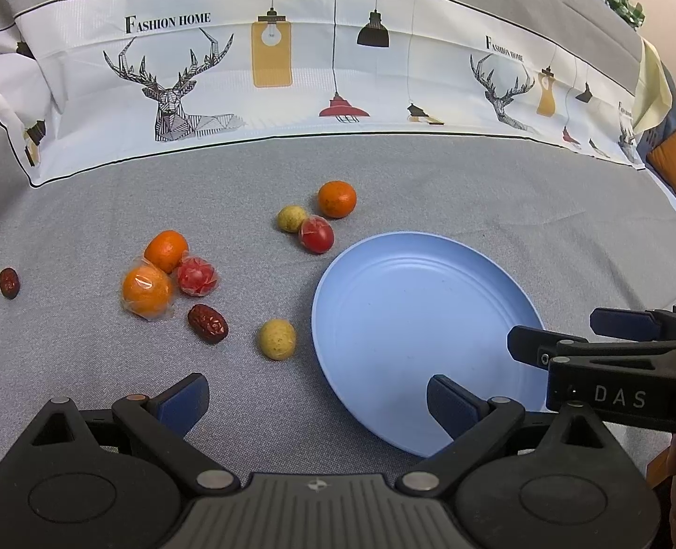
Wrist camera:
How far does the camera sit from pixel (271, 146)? 41.5 centimeters
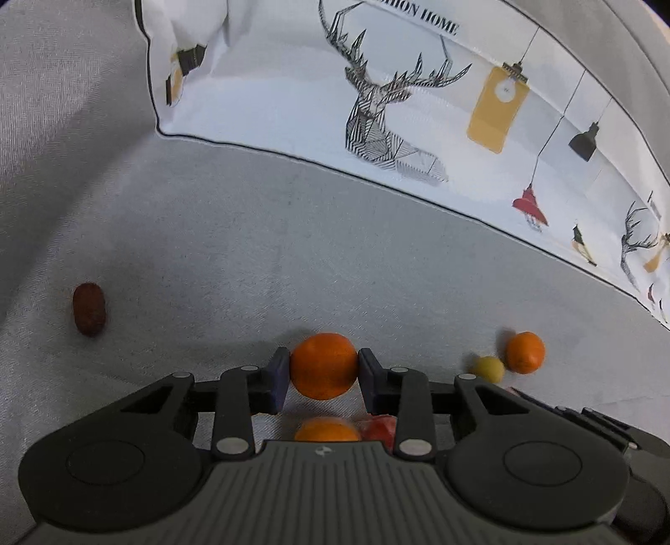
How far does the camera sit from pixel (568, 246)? 36.9 centimeters
